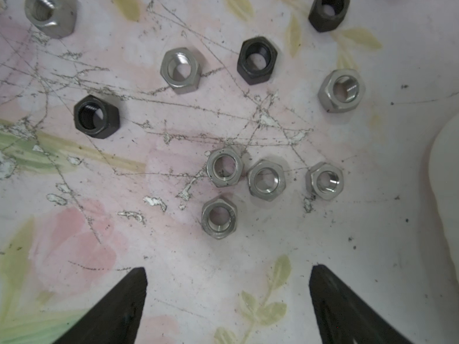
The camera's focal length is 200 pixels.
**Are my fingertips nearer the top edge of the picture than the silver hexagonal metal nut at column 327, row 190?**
no

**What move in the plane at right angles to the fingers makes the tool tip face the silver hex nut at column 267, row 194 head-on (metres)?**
right: 0.027, up: 0.013

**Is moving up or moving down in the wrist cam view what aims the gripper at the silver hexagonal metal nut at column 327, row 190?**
up

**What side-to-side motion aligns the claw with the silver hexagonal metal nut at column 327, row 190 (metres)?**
right: 0.070

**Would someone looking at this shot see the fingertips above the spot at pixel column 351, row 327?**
yes

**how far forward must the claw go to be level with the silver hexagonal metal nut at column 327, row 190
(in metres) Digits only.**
0.054

